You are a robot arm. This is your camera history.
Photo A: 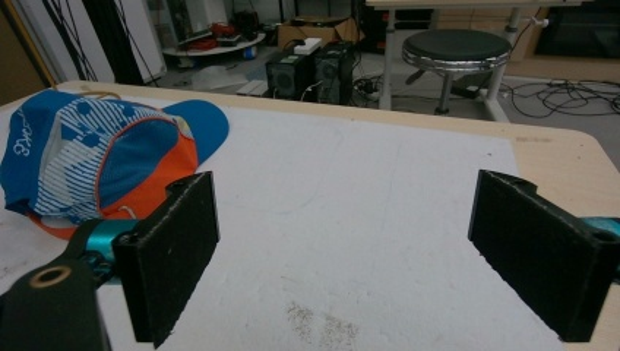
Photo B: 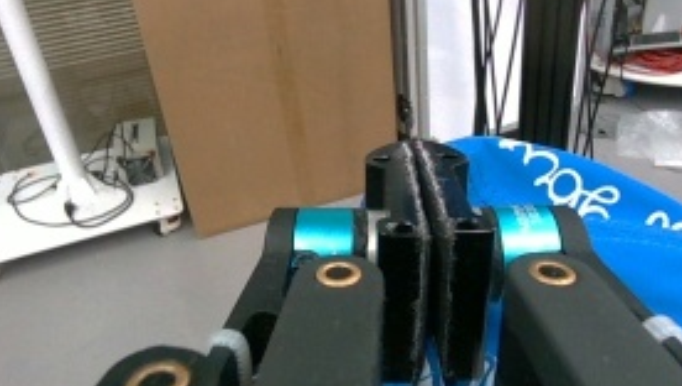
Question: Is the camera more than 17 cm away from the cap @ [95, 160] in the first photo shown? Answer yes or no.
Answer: Yes

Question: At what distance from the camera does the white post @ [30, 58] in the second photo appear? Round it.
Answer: Roughly 161 cm.

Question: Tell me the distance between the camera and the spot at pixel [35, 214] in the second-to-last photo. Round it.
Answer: 27 cm or so.

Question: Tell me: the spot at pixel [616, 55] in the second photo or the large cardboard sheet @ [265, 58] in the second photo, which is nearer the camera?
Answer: That's the large cardboard sheet @ [265, 58] in the second photo.

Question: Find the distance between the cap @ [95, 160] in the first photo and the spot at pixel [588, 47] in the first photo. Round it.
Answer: That's roughly 270 cm.

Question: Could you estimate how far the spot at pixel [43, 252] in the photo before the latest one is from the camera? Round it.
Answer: It's 28 cm away.

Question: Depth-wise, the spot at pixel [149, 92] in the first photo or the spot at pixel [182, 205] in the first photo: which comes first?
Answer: the spot at pixel [182, 205] in the first photo

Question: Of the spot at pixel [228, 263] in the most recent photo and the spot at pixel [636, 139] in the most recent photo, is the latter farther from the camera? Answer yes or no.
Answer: Yes

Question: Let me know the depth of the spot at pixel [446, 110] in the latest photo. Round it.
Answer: That's 180 cm.

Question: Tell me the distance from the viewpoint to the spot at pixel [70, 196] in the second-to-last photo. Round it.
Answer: 25 cm from the camera.

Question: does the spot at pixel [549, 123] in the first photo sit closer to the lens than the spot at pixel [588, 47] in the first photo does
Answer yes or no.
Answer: Yes

